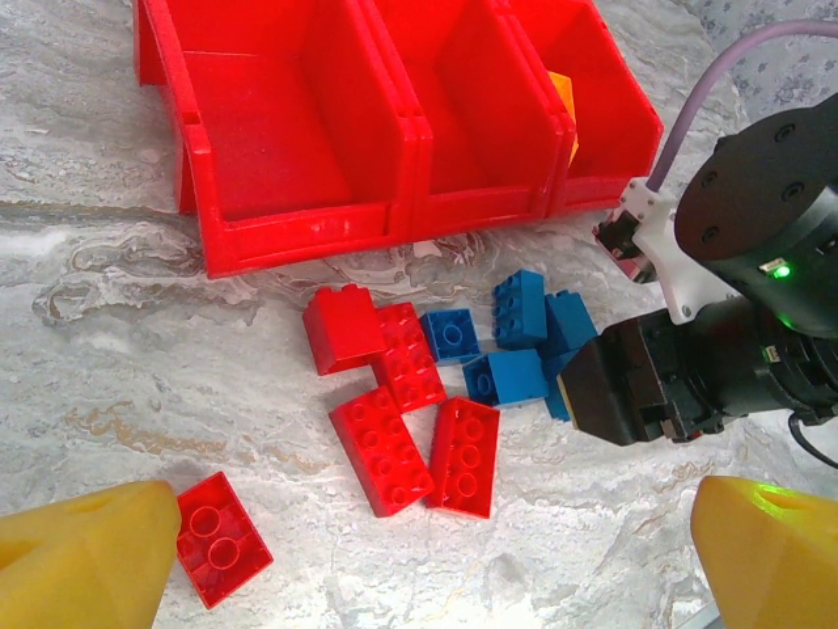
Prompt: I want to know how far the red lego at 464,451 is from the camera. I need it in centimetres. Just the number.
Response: 29.6

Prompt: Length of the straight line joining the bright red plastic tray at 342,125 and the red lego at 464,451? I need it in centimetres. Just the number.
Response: 22.2

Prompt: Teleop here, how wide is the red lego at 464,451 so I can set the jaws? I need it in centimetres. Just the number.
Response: 3.6

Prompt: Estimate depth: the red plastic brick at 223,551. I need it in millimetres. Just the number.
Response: 225

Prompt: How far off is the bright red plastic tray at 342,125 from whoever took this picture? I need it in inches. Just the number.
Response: 13.3

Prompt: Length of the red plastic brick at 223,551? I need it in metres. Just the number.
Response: 0.047

